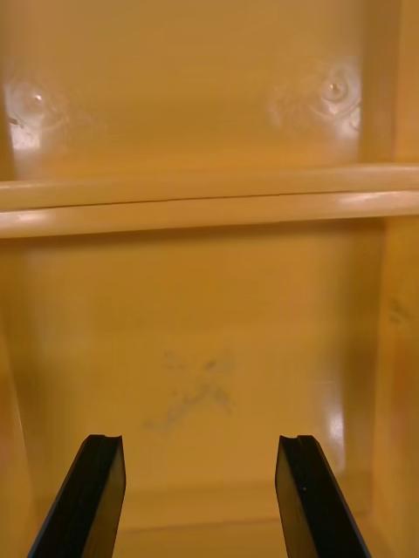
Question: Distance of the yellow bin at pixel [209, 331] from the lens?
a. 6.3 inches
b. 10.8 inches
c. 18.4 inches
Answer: b

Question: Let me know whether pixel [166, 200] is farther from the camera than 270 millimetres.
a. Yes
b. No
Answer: b

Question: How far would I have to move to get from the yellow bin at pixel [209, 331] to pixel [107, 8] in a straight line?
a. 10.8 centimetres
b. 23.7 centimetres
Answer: b

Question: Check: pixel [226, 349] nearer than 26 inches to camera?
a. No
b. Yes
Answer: b

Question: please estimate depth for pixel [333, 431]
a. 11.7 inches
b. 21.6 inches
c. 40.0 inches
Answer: a

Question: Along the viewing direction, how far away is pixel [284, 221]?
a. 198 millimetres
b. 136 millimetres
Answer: a

